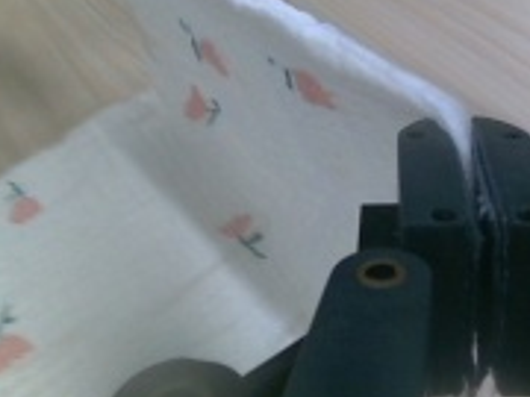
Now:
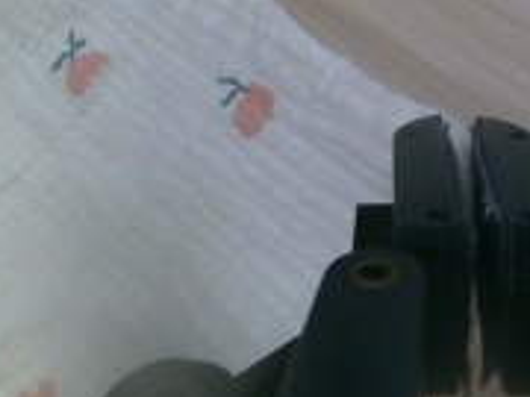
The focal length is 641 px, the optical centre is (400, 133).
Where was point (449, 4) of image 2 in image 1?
out of view
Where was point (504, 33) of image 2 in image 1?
out of view
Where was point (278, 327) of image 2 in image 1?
hidden
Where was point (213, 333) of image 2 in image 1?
hidden
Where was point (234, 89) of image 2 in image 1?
hidden
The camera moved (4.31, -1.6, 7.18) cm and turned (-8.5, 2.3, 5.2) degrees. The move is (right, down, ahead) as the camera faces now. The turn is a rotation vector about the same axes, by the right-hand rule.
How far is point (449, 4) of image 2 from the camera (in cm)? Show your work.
Match in image 1: out of view, so can't triangulate
Estimated depth ≈ 20.1 cm
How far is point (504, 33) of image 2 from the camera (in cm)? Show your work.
Match in image 1: out of view, so can't triangulate
Estimated depth ≈ 19.0 cm
